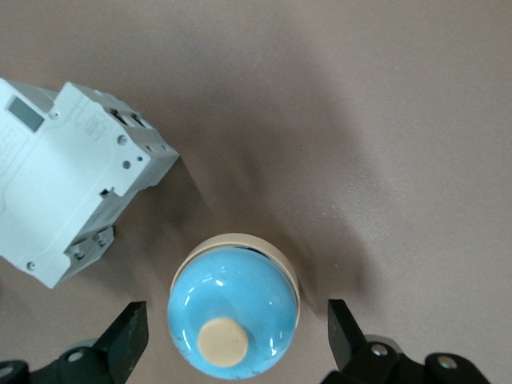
Question: fingertips—the blue bell distance? Reply in plain English.
Answer: Distance is 4.6 centimetres.

